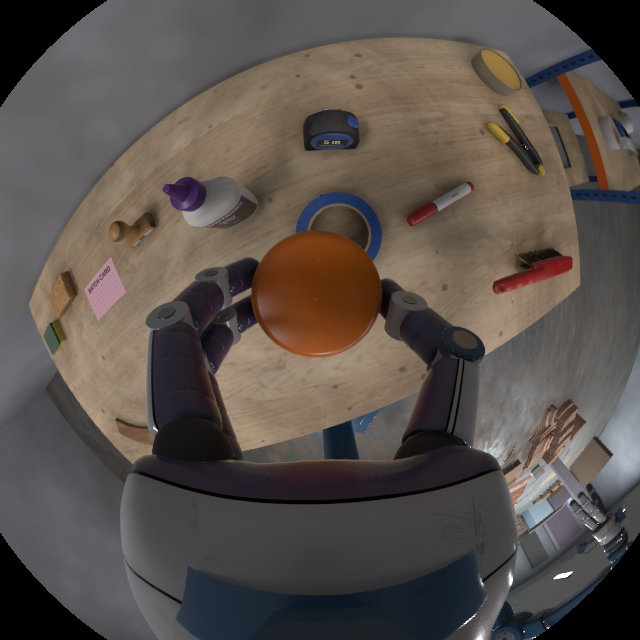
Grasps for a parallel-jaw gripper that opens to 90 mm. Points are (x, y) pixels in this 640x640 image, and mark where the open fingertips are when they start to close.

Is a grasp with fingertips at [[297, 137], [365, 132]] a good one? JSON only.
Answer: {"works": true}

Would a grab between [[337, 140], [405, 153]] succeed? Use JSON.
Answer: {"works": false, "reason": "finger_hits_object"}

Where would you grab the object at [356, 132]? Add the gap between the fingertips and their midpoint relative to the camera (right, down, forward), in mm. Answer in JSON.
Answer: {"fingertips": [[326, 107], [335, 155]], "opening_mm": 76, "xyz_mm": [14, -236, 220]}

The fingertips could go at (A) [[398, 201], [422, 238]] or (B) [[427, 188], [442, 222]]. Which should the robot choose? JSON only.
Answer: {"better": "B", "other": "off_balance"}

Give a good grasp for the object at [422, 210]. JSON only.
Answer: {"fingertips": [[434, 191], [446, 213]]}

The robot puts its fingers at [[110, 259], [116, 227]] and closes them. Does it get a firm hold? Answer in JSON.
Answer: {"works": false, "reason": "finger_hits_object"}

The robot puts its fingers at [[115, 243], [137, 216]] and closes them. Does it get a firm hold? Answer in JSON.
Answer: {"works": true}

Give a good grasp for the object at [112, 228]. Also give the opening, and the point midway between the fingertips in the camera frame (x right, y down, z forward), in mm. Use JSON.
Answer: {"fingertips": [[119, 211], [135, 248]], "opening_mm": 71, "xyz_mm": [-281, -132, 236]}

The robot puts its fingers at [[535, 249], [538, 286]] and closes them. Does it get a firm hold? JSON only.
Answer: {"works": true}

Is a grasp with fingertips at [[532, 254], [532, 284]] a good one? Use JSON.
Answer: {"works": true}

